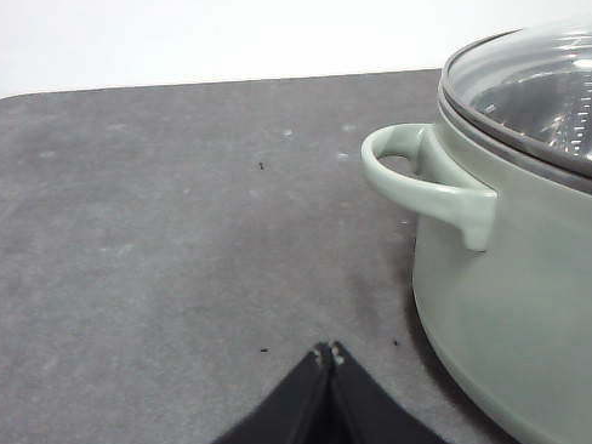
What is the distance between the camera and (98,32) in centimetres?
72.0

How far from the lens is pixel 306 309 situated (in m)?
0.329

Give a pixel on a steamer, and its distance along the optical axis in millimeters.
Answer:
[562, 320], 180 millimeters

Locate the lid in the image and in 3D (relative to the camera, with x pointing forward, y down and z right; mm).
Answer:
[586, 90], at (314, -76, 167)

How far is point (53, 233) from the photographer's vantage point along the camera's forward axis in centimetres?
43.0

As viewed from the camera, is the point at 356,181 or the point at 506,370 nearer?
the point at 506,370

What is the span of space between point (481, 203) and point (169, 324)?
8.11 inches

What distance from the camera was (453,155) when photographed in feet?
0.706

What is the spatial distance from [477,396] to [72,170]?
17.00 inches

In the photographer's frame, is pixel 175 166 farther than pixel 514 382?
Yes

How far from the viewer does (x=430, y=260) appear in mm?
246

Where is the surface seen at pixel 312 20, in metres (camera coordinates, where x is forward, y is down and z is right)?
(0.731, -0.262, 0.022)

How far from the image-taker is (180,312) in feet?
1.103

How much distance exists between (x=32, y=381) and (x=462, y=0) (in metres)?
0.681

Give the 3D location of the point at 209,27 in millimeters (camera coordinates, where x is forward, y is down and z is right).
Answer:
(726, -248, -110)

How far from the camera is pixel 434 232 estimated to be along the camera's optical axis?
0.235 meters

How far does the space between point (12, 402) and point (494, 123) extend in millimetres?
263

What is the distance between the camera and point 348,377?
107 mm

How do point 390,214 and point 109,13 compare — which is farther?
point 109,13
